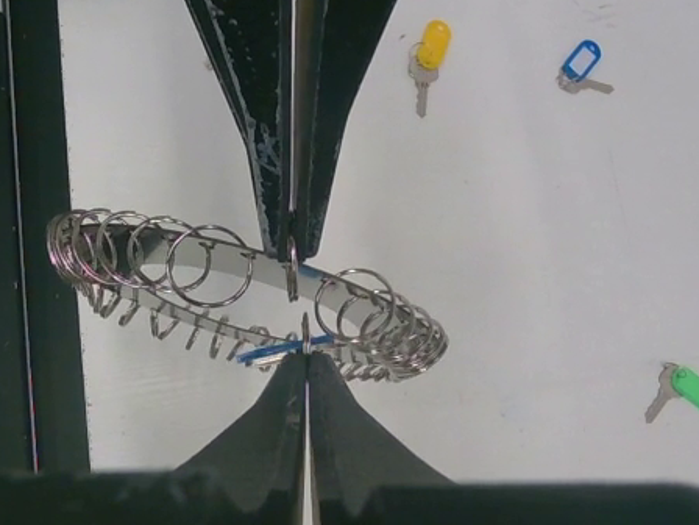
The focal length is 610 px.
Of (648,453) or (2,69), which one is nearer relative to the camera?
(2,69)

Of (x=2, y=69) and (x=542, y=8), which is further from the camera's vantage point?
(x=542, y=8)

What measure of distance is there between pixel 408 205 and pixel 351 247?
0.194 feet

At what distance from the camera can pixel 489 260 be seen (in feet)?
1.618

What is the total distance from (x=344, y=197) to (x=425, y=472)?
0.402 metres

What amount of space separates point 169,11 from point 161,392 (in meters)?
0.292

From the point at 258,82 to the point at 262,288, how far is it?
0.331 m

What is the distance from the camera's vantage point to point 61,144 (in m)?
0.431

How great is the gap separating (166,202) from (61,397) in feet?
0.505

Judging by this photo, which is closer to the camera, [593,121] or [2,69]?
[2,69]

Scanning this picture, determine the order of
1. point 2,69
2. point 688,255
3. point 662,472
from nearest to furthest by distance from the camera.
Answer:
point 2,69, point 662,472, point 688,255

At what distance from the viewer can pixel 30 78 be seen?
1.430ft

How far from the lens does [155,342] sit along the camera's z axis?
0.414 metres

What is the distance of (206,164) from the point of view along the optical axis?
1.487ft

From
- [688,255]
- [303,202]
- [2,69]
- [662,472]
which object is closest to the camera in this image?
[303,202]

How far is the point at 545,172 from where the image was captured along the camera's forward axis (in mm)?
525

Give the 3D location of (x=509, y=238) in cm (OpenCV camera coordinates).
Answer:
(12.8, -1.9, 50.2)

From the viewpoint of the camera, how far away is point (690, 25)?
603 millimetres

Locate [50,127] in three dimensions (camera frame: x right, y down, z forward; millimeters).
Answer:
(-216, -98, 432)

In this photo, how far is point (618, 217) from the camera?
0.533 meters

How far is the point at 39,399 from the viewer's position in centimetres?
38.9

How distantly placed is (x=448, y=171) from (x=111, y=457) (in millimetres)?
332

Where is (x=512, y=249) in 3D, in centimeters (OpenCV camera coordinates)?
(13.0, -1.0, 50.1)
